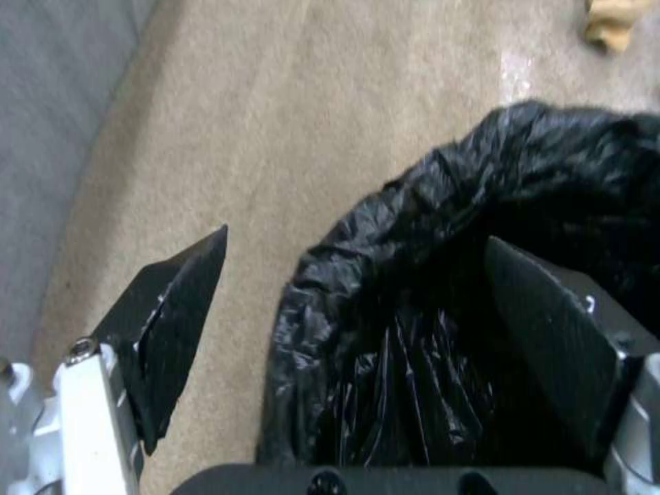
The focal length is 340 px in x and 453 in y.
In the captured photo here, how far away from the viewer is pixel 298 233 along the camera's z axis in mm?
438

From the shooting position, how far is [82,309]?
0.387m

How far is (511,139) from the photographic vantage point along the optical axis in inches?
6.93

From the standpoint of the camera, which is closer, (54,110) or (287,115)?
(54,110)

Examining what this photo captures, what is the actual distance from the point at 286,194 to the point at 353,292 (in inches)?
12.03

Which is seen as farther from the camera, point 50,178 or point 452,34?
point 452,34

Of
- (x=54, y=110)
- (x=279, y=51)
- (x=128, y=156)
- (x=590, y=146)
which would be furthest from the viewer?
(x=279, y=51)

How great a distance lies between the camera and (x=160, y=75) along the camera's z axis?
1.499ft

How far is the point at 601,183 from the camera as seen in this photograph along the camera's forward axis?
17.3 centimetres

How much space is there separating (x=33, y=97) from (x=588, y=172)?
44.2 cm

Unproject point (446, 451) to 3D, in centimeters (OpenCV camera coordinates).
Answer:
(13.0, 17.4, 37.4)

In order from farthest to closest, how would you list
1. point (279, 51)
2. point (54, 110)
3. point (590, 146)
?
point (279, 51) → point (54, 110) → point (590, 146)

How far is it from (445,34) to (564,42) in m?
0.206

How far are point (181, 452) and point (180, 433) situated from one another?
16 mm

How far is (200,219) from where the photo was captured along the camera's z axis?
42.7 centimetres

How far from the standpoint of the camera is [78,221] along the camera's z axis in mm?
406

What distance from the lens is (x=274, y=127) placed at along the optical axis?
1.523ft

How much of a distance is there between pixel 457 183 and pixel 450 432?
285 mm

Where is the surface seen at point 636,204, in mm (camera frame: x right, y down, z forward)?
(159, -15, 174)

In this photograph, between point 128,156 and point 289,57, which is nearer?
point 128,156

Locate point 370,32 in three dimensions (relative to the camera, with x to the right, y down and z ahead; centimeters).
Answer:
(6.1, -24.2, 51.2)

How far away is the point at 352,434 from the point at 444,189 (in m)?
0.280

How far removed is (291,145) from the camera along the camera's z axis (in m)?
0.463
